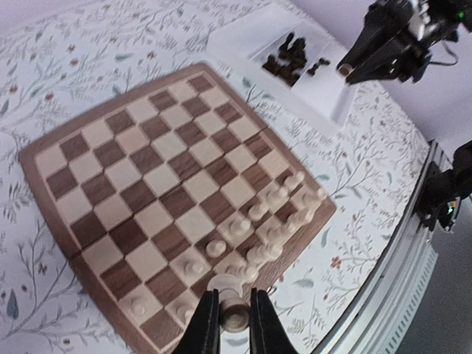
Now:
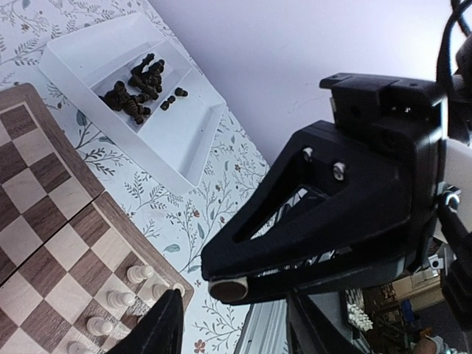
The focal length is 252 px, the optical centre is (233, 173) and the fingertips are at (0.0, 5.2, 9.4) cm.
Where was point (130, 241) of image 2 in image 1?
[287, 161]
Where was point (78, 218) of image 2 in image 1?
[249, 141]
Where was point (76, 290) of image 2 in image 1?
[243, 187]
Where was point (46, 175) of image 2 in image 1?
[226, 114]
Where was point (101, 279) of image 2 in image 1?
[264, 182]
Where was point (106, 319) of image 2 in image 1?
[264, 209]
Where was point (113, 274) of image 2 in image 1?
[274, 181]
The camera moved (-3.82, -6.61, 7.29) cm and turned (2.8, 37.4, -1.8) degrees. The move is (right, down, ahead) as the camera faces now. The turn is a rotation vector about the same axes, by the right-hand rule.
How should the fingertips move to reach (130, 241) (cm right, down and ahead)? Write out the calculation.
Same point in image 1: (287, 161)
Lens distortion: too large to triangulate
Depth ~ 21.9 cm
Right of the camera ~ -9.8 cm
Down from the camera ~ 6.5 cm
Offset = (right, down, depth) - fingertips = (-9.8, 6.5, 21.9) - (0.0, 5.2, 9.4) = (-9.8, 1.3, 12.5) cm
If I closed now, would that point be between the fingertips? no
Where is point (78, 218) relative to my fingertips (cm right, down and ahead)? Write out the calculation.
Same point in image 1: (249, 141)
Lens distortion: too large to triangulate
Depth ~ 18.6 cm
Right of the camera ~ -13.3 cm
Down from the camera ~ 3.9 cm
Offset = (right, down, depth) - fingertips = (-13.3, 3.9, 18.6) - (0.0, 5.2, 9.4) = (-13.3, -1.3, 9.2) cm
If I closed now, would that point be between the fingertips? no
